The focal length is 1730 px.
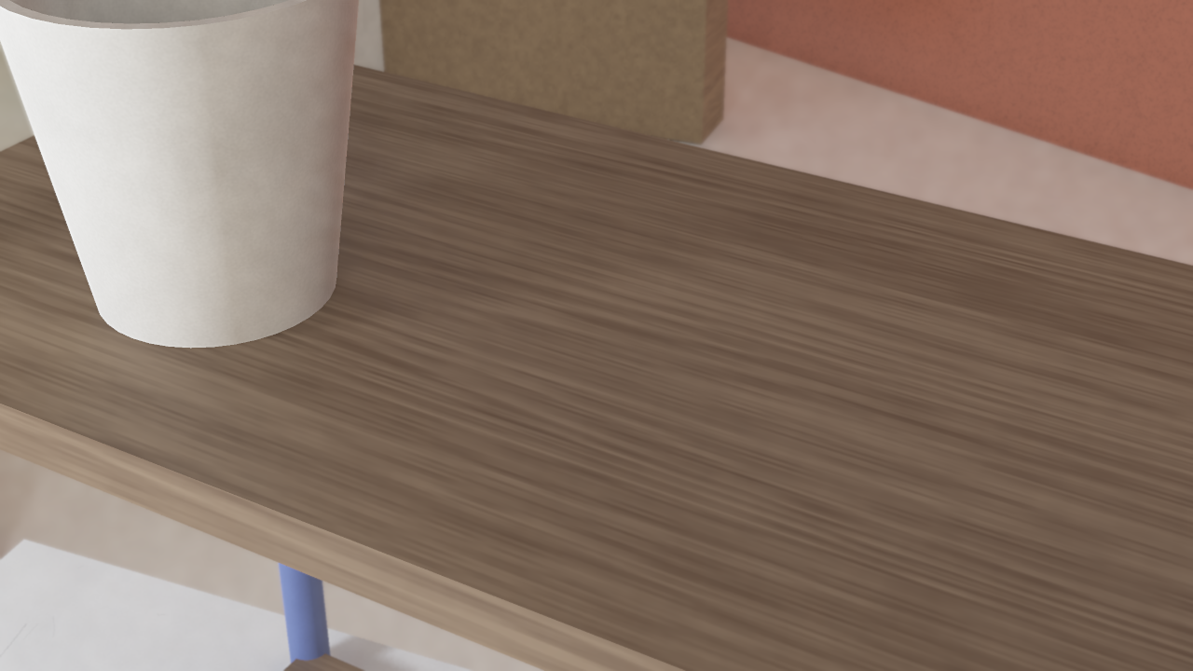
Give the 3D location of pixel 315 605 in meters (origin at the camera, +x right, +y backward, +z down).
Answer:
(-0.109, -0.669, 0.104)

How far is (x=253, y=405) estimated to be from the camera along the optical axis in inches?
14.60

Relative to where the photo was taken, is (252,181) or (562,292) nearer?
(252,181)

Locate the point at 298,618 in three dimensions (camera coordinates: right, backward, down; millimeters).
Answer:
(-115, -670, 110)

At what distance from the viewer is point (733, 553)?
327 mm

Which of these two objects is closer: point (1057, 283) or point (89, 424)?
point (89, 424)

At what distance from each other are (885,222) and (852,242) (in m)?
0.015

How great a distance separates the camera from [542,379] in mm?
379

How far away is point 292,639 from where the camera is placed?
67.8cm

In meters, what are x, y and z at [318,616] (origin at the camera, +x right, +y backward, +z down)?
(-0.108, -0.673, 0.109)

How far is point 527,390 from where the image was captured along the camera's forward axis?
37.5 cm

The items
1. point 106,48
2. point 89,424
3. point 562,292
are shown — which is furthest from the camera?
point 562,292

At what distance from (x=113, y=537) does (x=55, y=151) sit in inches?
60.59

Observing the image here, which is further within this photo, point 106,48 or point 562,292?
point 562,292

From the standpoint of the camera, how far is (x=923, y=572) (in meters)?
0.322

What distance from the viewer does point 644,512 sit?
338 mm

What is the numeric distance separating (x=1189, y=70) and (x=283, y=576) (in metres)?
2.100

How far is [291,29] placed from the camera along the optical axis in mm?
353

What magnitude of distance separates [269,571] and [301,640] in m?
1.137

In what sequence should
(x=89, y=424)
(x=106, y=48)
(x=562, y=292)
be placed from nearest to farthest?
(x=106, y=48)
(x=89, y=424)
(x=562, y=292)

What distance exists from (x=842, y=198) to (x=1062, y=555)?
0.499 feet

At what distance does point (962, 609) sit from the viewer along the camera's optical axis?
31.3 cm
